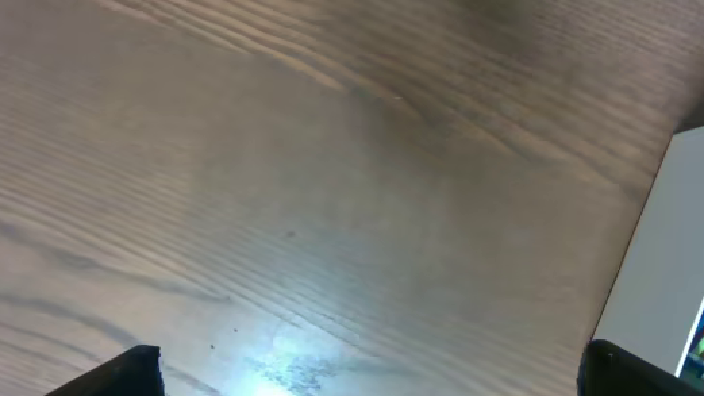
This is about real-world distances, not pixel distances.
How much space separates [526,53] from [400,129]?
113mm

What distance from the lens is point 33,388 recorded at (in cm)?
33.1

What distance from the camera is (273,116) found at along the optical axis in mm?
338

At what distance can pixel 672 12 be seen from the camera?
1.102 ft

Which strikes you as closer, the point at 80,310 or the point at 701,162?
the point at 701,162

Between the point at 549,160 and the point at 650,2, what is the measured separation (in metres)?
0.148

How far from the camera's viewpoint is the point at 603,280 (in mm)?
327

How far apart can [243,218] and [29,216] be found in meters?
0.165

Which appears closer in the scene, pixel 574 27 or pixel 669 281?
pixel 669 281

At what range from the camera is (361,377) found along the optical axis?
0.327 m

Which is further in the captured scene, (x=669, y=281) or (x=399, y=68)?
(x=399, y=68)

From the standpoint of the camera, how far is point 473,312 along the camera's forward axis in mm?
327

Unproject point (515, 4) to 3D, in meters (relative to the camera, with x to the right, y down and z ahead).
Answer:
(0.126, -0.149, 0.338)

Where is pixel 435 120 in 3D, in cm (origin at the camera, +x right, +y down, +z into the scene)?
(6.4, -5.8, 33.5)

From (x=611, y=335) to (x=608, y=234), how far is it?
75 millimetres

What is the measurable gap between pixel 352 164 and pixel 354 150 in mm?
10

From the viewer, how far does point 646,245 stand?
30.6 centimetres

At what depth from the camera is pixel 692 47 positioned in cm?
33.4

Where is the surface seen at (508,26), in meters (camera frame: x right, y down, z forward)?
(0.121, -0.132, 0.338)

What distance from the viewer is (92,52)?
343mm

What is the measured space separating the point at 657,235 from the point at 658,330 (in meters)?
0.073
